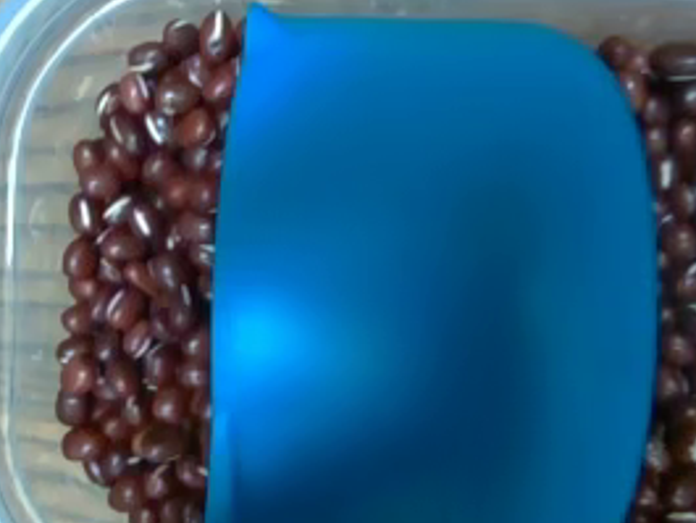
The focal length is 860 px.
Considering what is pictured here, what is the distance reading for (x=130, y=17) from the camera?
0.607 feet

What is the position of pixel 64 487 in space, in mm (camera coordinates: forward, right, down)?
(193, -67, 53)

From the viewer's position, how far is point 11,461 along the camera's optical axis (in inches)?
7.55

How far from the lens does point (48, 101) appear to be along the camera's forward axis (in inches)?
7.31

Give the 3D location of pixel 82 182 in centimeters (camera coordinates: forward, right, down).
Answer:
(16.7, -5.3, -1.6)

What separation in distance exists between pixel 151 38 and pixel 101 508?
10.8 centimetres

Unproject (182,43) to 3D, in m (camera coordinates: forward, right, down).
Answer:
(0.168, -0.033, -0.043)

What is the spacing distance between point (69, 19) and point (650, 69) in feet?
0.387

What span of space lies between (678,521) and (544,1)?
10.6cm

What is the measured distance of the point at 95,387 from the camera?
166mm

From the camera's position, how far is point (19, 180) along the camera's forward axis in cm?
18.7

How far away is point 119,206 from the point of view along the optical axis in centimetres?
16.5

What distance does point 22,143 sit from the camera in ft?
0.610

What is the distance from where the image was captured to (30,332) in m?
0.189

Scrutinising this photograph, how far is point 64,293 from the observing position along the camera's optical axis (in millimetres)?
189
